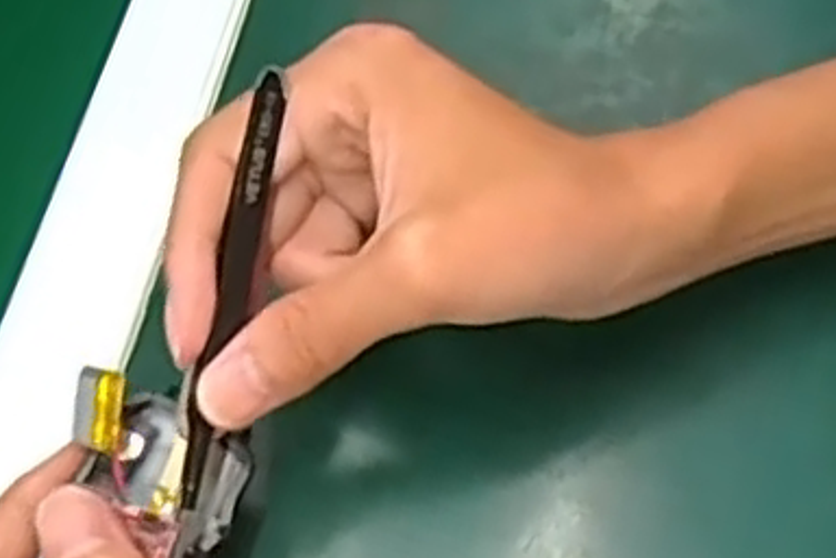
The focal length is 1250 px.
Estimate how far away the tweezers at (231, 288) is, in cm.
30.0
